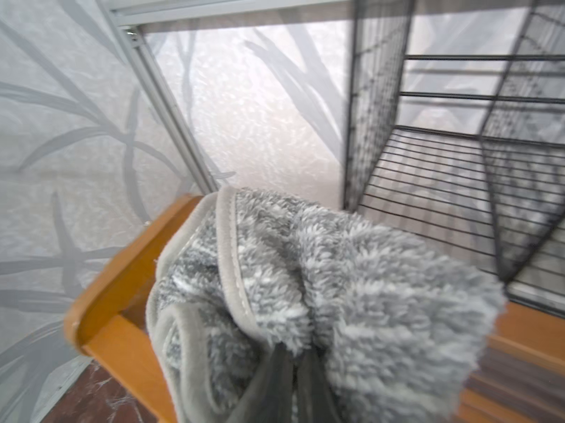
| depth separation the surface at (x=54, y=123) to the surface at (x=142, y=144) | 4 inches |
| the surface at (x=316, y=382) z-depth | 3 inches |
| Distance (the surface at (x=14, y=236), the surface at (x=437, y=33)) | 24 inches |
